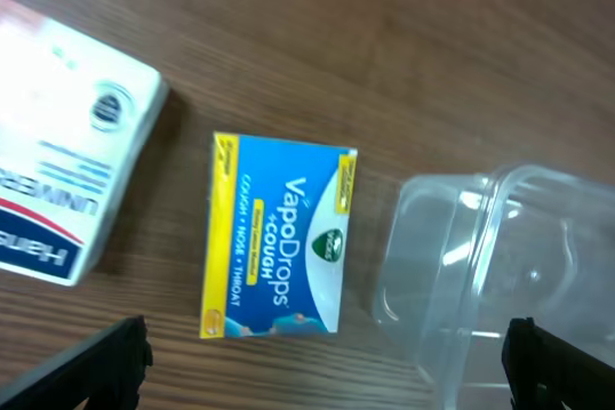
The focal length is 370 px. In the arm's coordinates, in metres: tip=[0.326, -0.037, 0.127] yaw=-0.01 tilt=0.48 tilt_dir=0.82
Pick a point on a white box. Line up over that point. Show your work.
White box: at (40, 147)
Spot straight below the gripper: (258, 245)
Gap right in the image ≈ -0.094 m
Gap up in the image ≈ 0.051 m
Image right, in the arm's axes = (cos(yaw), sin(yaw)) = (cos(-0.01), sin(-0.01)) = (1.000, -0.010)
Image up, in the arm's axes = (-sin(yaw), cos(yaw)) = (0.010, 1.000)
Move = gap right × image right + gap up × image up = -0.094 × (1.000, -0.010) + 0.051 × (0.010, 1.000) = (-0.093, 0.052) m
Target = tip + move = (0.326, -0.037) + (-0.093, 0.052) = (0.233, 0.015) m
Distance to move = √((-0.093)² + 0.052²) = 0.107 m
Lined up before the move (within 0.02 m)? 0.107 ≥ 0.02, so no
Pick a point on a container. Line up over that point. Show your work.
Container: at (510, 262)
Spot straight below the gripper: (258, 245)
Gap right in the image ≈ 0.206 m
Gap up in the image ≈ -0.033 m
Image right, in the arm's axes = (cos(yaw), sin(yaw)) = (cos(-0.01), sin(-0.01)) = (1.000, -0.010)
Image up, in the arm's axes = (-sin(yaw), cos(yaw)) = (0.010, 1.000)
Move = gap right × image right + gap up × image up = 0.206 × (1.000, -0.010) + (-0.033) × (0.010, 1.000) = (0.206, -0.035) m
Target = tip + move = (0.326, -0.037) + (0.206, -0.035) = (0.532, -0.072) m
Distance to move = √(0.206² + (-0.035)²) = 0.209 m
Lined up before the move (within 0.02 m)? 0.209 ≥ 0.02, so no
